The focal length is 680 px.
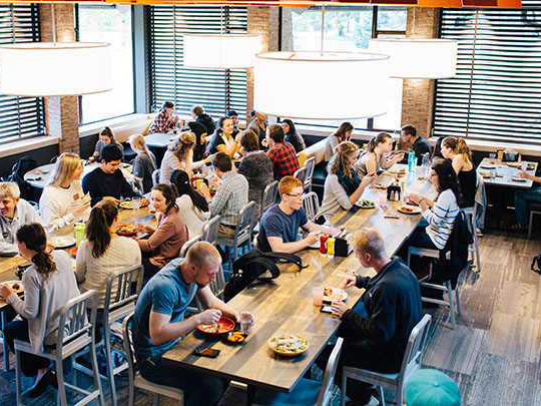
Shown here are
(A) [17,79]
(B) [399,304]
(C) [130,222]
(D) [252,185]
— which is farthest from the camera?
(D) [252,185]

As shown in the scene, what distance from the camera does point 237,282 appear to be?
198 inches

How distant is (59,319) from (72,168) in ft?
6.84

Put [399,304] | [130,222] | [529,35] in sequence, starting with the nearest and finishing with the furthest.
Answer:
[399,304] → [130,222] → [529,35]

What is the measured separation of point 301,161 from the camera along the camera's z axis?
10.1m

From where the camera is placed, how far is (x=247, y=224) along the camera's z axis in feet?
23.6

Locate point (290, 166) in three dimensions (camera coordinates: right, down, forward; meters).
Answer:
(0.24, -0.45, 8.61)

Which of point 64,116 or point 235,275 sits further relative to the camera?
point 64,116

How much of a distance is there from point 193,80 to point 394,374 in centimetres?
961

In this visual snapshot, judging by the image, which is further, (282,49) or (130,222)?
(282,49)

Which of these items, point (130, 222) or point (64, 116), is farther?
point (64, 116)

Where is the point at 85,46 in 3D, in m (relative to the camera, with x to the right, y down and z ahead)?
(-1.02, -0.86, 3.73)

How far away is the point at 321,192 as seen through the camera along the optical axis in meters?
10.8

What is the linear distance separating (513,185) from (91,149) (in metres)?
6.77

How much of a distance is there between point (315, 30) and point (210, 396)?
9085 millimetres

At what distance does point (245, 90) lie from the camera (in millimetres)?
12664

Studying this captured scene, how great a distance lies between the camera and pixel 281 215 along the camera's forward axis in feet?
18.3

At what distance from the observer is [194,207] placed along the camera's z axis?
6270mm

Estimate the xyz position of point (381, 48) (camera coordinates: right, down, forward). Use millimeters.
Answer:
(864, -1207, 5396)

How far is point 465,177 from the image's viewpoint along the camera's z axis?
26.4 ft

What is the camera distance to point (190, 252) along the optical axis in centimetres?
407

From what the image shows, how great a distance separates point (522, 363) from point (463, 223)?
130cm

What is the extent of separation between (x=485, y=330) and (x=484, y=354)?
500mm
